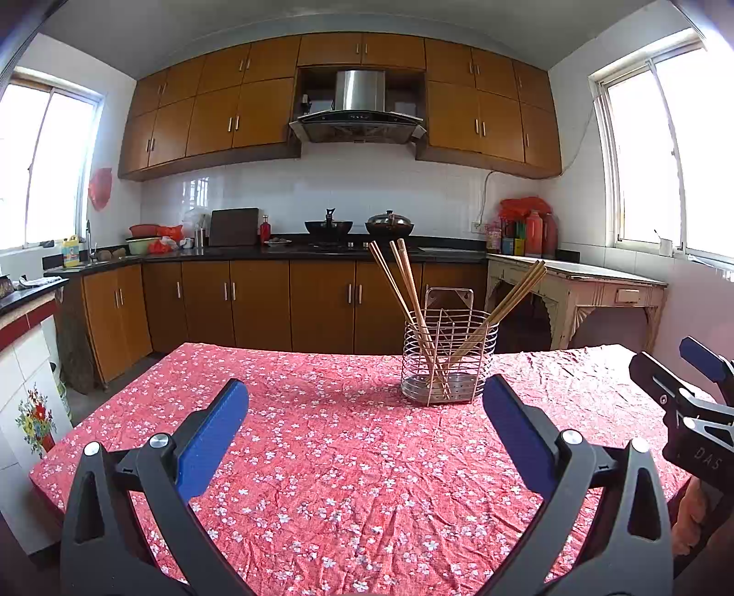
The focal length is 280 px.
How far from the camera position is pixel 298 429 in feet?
1.088

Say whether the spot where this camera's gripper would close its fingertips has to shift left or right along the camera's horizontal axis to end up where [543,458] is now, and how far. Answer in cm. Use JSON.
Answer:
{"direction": "right", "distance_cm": 5.1}

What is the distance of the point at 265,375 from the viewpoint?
1.518ft

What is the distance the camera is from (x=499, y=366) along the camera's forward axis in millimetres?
521

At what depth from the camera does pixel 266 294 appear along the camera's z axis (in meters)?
1.551

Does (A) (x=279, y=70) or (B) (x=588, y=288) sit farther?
(A) (x=279, y=70)

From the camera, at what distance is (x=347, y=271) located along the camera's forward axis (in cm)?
153.6

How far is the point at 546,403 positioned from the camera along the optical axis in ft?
1.233

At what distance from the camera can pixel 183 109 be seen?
1427mm

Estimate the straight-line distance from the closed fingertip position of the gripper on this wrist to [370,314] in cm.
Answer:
146.8

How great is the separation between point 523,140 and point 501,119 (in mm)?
219

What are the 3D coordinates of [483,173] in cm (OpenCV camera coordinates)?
(93.0, -98.9, 195.4)

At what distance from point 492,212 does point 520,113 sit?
84.8cm

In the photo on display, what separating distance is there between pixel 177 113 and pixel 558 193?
9.740 ft

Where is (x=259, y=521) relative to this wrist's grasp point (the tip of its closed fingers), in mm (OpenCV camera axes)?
(-97, 168, 52)

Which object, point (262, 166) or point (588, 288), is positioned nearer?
point (588, 288)

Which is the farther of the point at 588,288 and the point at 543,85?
the point at 543,85

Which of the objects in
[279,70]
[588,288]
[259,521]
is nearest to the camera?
[259,521]

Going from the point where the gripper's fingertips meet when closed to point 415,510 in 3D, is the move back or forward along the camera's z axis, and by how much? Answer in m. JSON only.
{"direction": "forward", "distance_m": 0.079}

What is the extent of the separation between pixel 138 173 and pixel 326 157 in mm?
1592

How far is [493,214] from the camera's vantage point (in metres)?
2.024

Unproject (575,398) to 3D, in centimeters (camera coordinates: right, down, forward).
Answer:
(36.8, 17.8, 37.5)

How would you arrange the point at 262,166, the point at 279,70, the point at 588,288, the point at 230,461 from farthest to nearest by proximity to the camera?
the point at 262,166, the point at 279,70, the point at 588,288, the point at 230,461

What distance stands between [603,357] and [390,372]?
570 millimetres

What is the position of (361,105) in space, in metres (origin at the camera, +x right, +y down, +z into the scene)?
(-0.033, -1.257, 1.542)

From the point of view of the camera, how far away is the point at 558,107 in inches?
56.59

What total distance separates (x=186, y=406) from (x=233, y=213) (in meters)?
1.925
